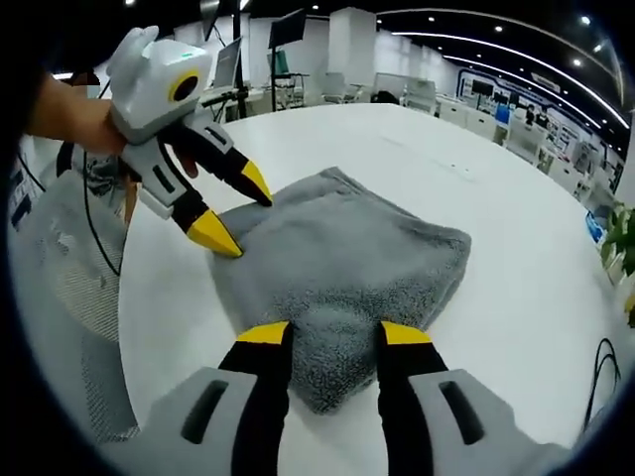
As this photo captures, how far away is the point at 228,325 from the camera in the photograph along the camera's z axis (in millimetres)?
139

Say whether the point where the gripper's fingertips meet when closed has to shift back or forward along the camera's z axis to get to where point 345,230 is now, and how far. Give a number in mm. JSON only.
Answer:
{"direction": "forward", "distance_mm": 37}

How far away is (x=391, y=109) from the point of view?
828 mm

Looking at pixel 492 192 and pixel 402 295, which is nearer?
pixel 402 295

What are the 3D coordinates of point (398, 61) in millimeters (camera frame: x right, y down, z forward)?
(1816, -4407, 3906)

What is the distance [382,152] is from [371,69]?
15.280 ft

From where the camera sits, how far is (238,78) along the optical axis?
70.2 centimetres

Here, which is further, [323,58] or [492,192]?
[323,58]

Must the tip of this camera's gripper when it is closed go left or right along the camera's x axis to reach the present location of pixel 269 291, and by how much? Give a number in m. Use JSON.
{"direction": "left", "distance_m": 0.050}

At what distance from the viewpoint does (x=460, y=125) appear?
6.344 ft

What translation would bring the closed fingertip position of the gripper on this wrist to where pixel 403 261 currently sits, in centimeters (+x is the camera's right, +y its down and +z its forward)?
(4.0, -3.5, 1.0)

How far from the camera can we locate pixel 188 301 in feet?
0.494

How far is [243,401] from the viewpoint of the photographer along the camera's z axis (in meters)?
0.044

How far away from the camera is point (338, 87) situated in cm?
281.9

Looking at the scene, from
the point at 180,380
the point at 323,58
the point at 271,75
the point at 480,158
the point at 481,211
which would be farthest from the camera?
the point at 323,58

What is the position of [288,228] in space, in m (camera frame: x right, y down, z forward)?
(-0.033, -0.003, 0.171)

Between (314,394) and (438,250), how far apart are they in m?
0.127

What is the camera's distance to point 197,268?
0.585 ft

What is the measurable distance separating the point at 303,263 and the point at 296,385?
0.268 feet

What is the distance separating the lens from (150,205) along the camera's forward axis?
111mm

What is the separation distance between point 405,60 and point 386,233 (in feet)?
20.441

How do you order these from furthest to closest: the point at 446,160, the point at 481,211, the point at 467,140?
the point at 467,140
the point at 446,160
the point at 481,211

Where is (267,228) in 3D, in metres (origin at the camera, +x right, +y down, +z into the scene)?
(-0.052, -0.003, 0.174)

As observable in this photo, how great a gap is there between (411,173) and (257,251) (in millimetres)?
283

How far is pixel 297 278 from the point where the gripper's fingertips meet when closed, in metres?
0.041

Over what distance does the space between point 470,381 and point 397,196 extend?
249mm

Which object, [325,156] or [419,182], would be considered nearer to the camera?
[419,182]
